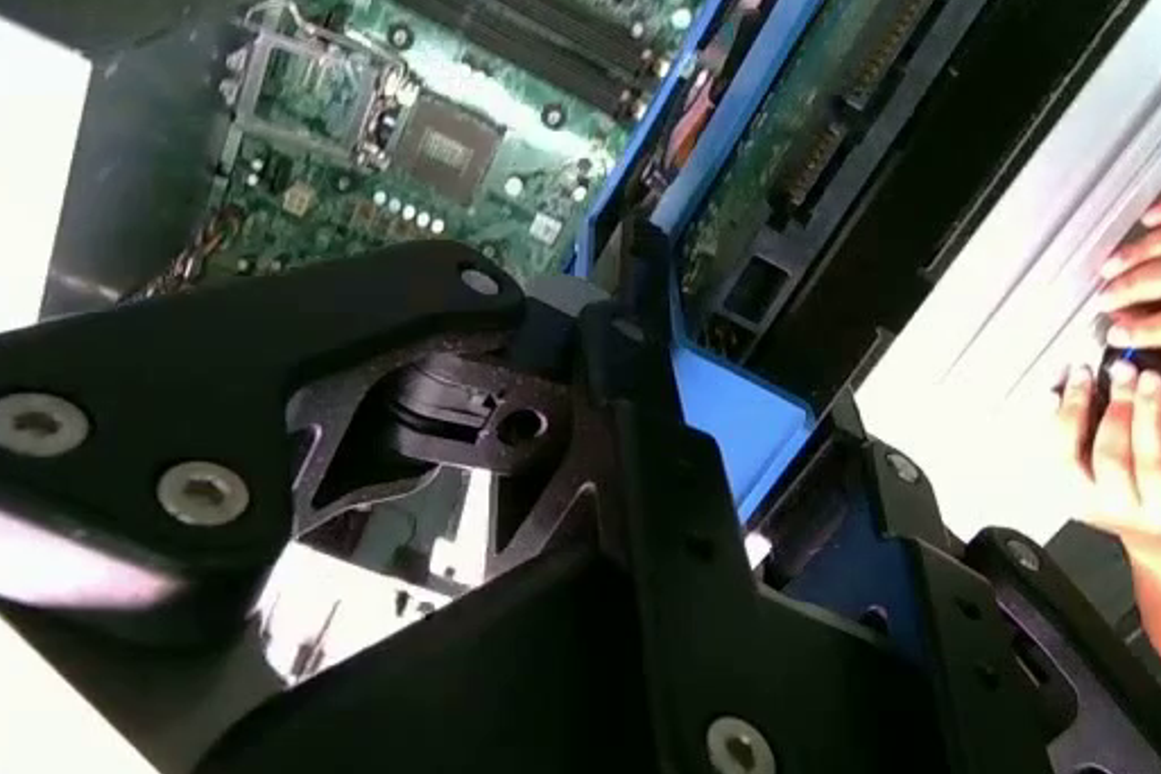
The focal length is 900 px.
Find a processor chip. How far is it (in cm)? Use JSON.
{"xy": [446, 148], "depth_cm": 42.1}
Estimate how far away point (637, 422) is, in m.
0.096
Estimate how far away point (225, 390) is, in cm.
7.6
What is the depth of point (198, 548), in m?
0.063
